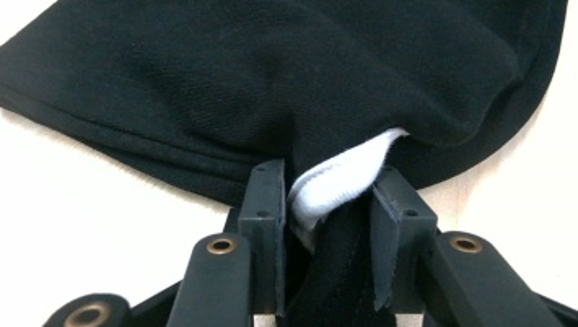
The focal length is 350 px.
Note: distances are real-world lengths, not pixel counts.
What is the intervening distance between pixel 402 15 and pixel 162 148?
12.4 centimetres

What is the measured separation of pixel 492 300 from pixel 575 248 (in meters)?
0.10

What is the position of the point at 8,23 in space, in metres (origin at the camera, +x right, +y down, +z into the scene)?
(-0.146, -0.073, 0.185)

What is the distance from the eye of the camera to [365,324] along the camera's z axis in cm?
8.8

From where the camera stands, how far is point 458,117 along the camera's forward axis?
123 millimetres

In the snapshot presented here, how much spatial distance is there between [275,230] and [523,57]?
16.4 centimetres

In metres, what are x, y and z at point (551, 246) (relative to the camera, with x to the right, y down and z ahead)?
(0.096, 0.031, 0.128)

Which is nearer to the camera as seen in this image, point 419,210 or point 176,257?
point 419,210

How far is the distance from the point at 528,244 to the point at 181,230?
0.412ft

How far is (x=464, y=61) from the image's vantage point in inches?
5.63

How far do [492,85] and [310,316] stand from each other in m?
0.11

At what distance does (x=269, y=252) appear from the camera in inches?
3.08

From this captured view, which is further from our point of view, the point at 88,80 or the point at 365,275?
the point at 88,80

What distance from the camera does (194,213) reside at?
0.12 meters

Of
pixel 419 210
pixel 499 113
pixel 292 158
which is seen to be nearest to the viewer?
pixel 419 210

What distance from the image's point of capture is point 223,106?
0.432ft

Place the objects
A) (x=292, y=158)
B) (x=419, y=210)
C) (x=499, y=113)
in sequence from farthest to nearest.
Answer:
(x=499, y=113), (x=292, y=158), (x=419, y=210)

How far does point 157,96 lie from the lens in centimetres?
14.3

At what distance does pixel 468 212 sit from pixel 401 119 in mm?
48

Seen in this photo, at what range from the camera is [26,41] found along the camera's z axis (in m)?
0.16

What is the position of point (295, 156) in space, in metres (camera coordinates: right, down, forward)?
(0.002, -0.002, 0.117)

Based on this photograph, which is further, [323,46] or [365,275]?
[323,46]

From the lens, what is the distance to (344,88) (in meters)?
0.11
